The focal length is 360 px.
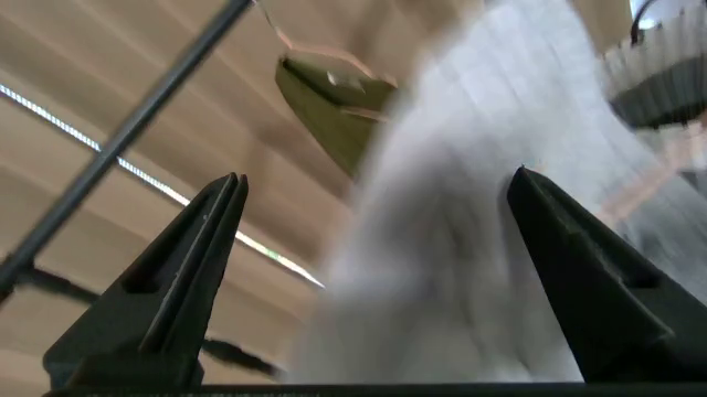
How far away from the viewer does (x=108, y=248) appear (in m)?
0.62

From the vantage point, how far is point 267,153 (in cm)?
71.5

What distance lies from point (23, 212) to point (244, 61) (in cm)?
41.9

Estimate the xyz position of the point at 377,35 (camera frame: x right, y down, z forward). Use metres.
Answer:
(0.058, -0.343, 0.755)

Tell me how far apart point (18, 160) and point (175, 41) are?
286 mm

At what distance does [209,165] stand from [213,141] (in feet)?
0.15

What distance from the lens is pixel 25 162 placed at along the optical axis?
51.5 centimetres

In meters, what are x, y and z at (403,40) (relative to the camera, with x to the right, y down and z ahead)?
(0.120, -0.349, 0.791)

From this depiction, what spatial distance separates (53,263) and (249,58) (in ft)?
1.55

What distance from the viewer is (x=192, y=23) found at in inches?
22.80

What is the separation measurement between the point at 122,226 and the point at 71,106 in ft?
0.67

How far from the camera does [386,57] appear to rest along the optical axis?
782 mm

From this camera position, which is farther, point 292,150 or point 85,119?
point 292,150

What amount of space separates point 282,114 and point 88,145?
1.075 ft

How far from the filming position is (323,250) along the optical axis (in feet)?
2.95

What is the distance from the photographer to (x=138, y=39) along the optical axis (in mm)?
549

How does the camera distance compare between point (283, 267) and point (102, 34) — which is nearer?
point (102, 34)

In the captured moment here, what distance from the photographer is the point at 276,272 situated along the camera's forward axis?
2.745 feet

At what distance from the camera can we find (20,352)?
1.982 feet

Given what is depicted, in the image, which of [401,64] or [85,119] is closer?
[85,119]

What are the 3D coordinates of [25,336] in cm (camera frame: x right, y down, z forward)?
(-55.0, 23.7, 60.4)
